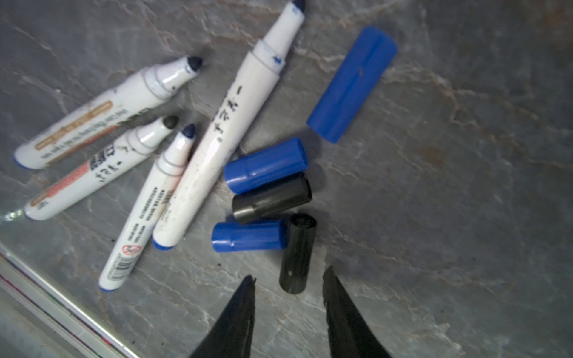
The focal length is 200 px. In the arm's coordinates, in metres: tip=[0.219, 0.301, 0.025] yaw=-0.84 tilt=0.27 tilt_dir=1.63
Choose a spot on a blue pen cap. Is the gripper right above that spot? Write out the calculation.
Blue pen cap: pixel (339, 106)
Going straight down, the gripper lands at: (288, 286)
Offset right in the image ~ 0.019 m
Offset up in the image ~ 0.076 m
Image right, in the arm's axes = (cos(yaw), sin(yaw)) = (cos(-0.84), sin(-0.84)) = (0.667, -0.745)
Image up, in the arm's axes = (-sin(yaw), cos(yaw)) = (0.745, 0.667)
Move = offset right * image right + offset up * image up = 0.019 * (0.667, -0.745) + 0.076 * (0.745, 0.667) = (0.069, 0.037) m
Target = tip + move = (0.219, 0.301) + (0.069, 0.037) = (0.288, 0.338) m
Distance to move = sqrt(0.069**2 + 0.037**2) = 0.078 m
Lined up (within 0.02 m)? 0.078 >= 0.02, so no
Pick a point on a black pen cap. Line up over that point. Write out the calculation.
Black pen cap: pixel (285, 193)
Going straight down, the gripper lands at: (288, 286)
Offset right in the image ~ -0.001 m
Offset up in the image ~ 0.044 m
Image right, in the arm's axes = (cos(yaw), sin(yaw)) = (cos(-0.84), sin(-0.84)) = (0.667, -0.745)
Image up, in the arm's axes = (-sin(yaw), cos(yaw)) = (0.745, 0.667)
Move = offset right * image right + offset up * image up = -0.001 * (0.667, -0.745) + 0.044 * (0.745, 0.667) = (0.032, 0.030) m
Target = tip + move = (0.219, 0.301) + (0.032, 0.030) = (0.251, 0.331) m
Distance to move = sqrt(0.032**2 + 0.030**2) = 0.044 m
Lined up before moving (within 0.02 m)? 0.044 >= 0.02, so no
